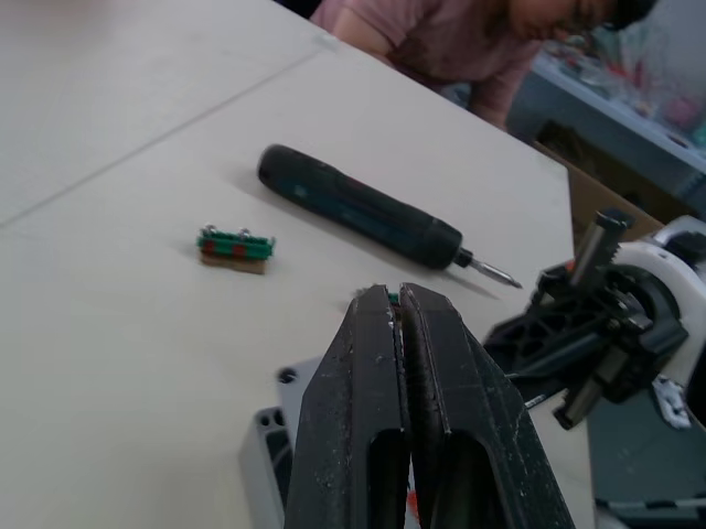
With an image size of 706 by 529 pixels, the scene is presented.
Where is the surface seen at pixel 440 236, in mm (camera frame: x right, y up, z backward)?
(67, 22, -338)

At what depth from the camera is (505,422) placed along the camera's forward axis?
6.2 centimetres

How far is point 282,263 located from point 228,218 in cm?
5.2

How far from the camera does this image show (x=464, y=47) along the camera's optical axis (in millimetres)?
842

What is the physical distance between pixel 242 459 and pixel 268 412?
44 millimetres

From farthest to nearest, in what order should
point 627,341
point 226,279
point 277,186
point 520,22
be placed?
1. point 520,22
2. point 277,186
3. point 226,279
4. point 627,341

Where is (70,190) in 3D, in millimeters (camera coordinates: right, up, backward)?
(-181, 47, -273)

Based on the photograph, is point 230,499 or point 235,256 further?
point 235,256

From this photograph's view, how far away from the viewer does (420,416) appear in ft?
0.212

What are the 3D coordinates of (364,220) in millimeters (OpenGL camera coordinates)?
(8, 34, -339)

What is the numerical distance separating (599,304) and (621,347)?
2.0 centimetres

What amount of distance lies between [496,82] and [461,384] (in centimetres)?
99.7

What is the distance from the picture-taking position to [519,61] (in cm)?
90.3

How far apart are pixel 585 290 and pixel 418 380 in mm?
159

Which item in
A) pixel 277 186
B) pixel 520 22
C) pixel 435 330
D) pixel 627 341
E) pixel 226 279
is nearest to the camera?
pixel 435 330

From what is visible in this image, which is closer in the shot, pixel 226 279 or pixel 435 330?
pixel 435 330

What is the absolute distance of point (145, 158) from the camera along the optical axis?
1.040ft

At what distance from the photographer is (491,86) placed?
0.930 metres

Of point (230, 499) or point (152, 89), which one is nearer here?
point (230, 499)

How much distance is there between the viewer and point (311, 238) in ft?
1.081

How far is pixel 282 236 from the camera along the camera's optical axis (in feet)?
1.044

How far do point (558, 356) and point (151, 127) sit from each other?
33.2 cm

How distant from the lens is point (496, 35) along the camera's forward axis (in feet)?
2.758
